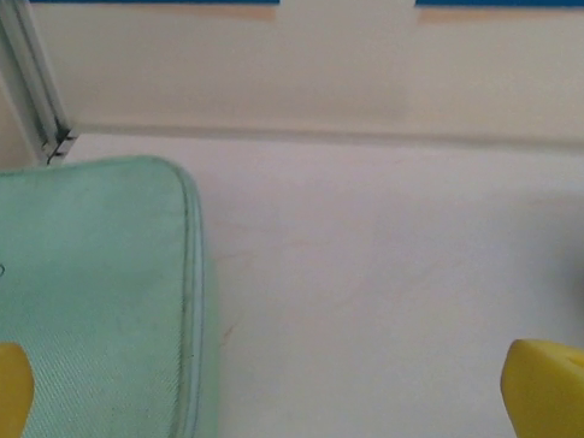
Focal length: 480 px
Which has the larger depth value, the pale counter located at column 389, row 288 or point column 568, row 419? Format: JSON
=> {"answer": "pale counter located at column 389, row 288"}
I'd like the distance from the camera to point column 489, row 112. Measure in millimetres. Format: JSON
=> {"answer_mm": 504}
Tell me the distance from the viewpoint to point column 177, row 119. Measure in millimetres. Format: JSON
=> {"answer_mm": 530}
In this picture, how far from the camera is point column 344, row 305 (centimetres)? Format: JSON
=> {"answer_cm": 35.4}
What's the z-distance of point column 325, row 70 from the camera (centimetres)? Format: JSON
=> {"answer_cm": 48.0}
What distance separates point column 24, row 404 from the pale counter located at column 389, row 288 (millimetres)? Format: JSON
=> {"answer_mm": 301}
